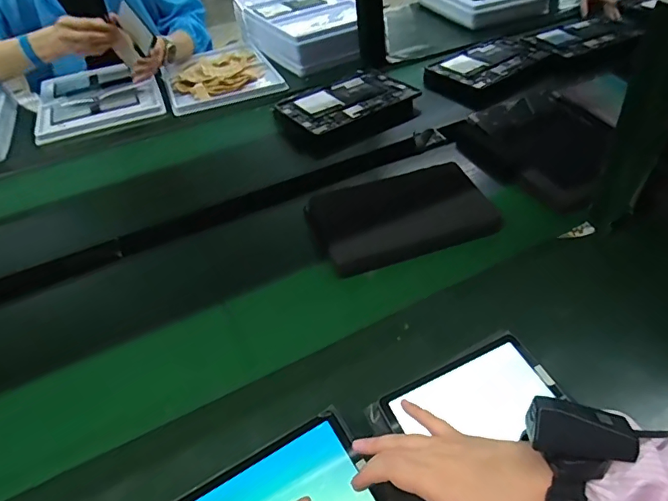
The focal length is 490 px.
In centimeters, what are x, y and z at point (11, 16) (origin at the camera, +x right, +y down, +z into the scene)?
(-71.2, -52.3, 117.3)

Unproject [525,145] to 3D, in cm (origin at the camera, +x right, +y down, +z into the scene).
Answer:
(35.2, -19.1, 85.4)

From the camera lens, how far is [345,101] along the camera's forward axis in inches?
38.42

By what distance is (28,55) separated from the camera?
3.600 ft

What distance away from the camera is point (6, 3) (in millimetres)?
1157

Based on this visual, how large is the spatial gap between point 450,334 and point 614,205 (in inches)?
11.53

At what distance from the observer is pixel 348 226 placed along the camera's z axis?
690 mm

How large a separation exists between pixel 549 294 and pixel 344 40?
770 millimetres

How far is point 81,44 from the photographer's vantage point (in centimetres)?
101.8

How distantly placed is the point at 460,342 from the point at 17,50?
1.09 m

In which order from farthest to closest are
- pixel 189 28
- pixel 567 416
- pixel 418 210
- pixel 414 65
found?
pixel 189 28 > pixel 414 65 > pixel 418 210 > pixel 567 416

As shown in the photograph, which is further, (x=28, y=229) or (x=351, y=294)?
(x=28, y=229)

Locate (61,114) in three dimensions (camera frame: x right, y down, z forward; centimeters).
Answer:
(-55.7, -28.2, 107.4)

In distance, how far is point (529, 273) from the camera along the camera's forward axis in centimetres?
62.0

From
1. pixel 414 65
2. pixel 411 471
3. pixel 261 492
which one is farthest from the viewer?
pixel 414 65

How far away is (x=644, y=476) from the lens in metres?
0.30

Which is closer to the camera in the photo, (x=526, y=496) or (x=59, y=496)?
(x=526, y=496)

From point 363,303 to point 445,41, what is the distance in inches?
44.14

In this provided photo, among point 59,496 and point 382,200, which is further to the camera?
point 382,200

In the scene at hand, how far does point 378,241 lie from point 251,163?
0.41 meters

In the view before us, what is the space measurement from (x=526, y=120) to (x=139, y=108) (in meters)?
0.80

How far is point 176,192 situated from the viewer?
1.01 metres

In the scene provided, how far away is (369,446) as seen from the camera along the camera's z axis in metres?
0.41
